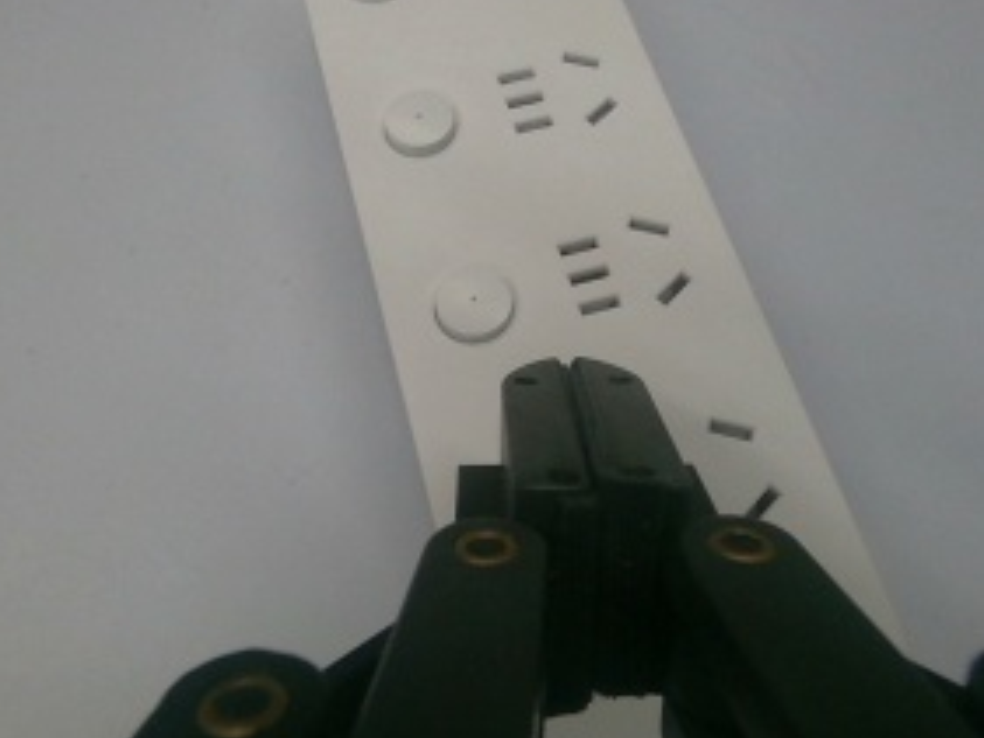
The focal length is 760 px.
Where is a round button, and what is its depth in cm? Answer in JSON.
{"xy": [474, 306], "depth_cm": 13.8}
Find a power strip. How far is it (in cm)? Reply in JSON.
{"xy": [513, 180], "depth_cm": 14.9}
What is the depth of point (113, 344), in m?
0.173
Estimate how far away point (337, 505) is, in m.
0.160
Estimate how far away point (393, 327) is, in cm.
13.8
